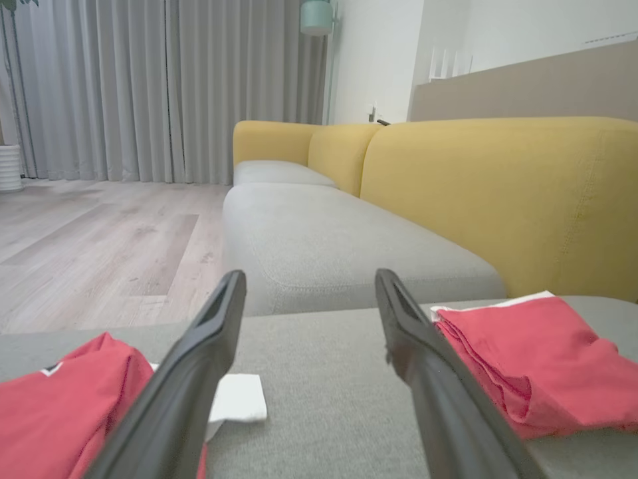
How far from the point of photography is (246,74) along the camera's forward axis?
10.689 ft

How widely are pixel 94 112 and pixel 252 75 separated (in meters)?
1.53

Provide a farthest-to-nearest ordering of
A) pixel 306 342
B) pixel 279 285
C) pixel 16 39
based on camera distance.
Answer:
pixel 16 39 > pixel 279 285 > pixel 306 342

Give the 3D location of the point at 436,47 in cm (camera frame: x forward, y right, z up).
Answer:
(174.8, 62.0, 100.9)

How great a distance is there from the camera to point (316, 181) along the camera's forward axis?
1820 millimetres

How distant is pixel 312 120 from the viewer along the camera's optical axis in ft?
11.63

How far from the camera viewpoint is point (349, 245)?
2.329 ft

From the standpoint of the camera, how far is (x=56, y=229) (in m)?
1.70

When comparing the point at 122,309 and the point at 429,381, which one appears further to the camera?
the point at 122,309

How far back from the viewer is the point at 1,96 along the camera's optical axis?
271.7 cm

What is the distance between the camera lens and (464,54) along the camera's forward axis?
5.761ft

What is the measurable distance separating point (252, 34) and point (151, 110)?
3.977 ft

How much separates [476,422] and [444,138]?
112.2 centimetres

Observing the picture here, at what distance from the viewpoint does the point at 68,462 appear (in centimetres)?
14.1

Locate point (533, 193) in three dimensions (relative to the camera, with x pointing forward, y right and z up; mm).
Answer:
(715, 466, 99)

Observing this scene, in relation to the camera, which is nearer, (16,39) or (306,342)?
(306,342)

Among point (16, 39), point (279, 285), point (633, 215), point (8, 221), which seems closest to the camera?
point (279, 285)

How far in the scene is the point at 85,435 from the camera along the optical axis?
0.15 meters

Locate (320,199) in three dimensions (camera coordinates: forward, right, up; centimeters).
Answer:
(115.1, 0.6, 14.0)

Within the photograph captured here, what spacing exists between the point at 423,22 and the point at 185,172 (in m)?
2.58

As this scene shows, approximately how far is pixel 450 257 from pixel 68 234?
6.062 feet

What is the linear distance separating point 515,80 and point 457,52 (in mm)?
754

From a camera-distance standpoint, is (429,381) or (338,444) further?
(338,444)
